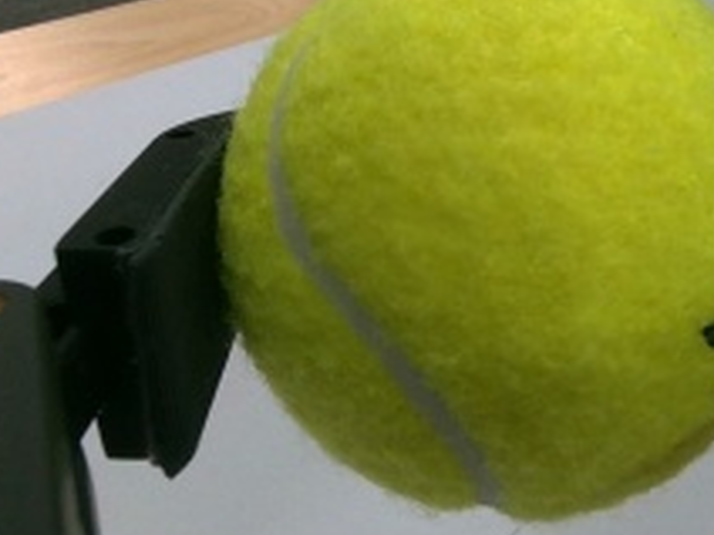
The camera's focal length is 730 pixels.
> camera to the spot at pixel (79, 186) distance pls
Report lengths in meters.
0.350 m
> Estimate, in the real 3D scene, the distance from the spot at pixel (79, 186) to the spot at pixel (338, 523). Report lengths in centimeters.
19.7 cm
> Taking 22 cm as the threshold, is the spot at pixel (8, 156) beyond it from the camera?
yes
